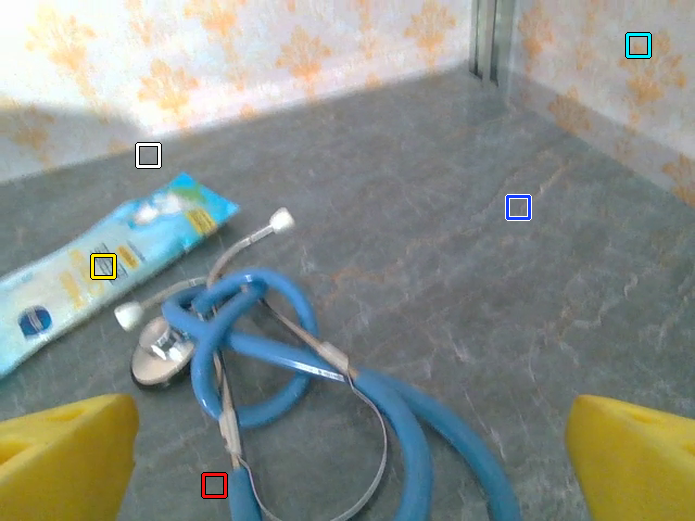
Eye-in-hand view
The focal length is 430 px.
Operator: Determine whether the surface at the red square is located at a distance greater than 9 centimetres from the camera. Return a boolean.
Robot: true
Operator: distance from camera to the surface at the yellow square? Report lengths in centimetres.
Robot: 25.3 centimetres
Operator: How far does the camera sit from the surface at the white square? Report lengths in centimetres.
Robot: 39.9 centimetres
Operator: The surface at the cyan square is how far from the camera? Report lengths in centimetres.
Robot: 31.9 centimetres
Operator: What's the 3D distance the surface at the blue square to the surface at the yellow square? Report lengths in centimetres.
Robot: 25.6 centimetres
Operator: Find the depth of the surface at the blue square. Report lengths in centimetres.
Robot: 26.6 centimetres
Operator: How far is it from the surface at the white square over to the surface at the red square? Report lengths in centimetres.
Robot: 33.1 centimetres
